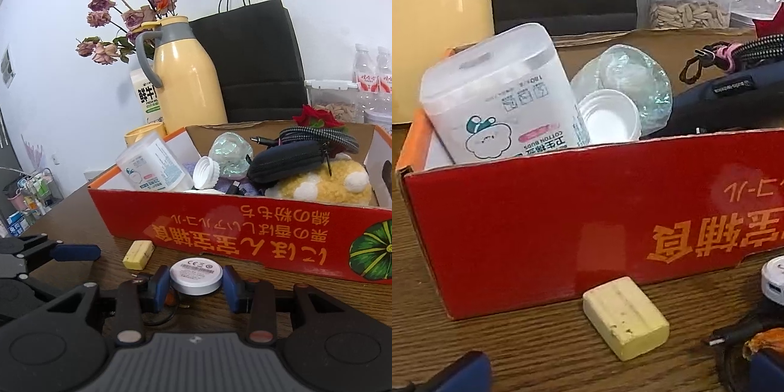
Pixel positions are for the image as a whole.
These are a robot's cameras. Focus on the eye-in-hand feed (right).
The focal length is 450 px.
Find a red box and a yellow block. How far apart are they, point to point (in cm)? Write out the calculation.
Red box: at (686, 209), depth ≈ 17.5 cm
Yellow block: at (625, 319), depth ≈ 16.8 cm
Gap in the image plane ≈ 4.8 cm
Depth gap = 17.5 - 16.8 = 0.7 cm
Total distance = sqrt(gap in the image plane^2 + depth gap^2) = sqrt(4.8^2 + 0.7^2) = 4.9 cm
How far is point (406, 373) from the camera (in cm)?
16.0
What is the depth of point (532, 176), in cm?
14.8
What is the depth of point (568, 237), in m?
0.168
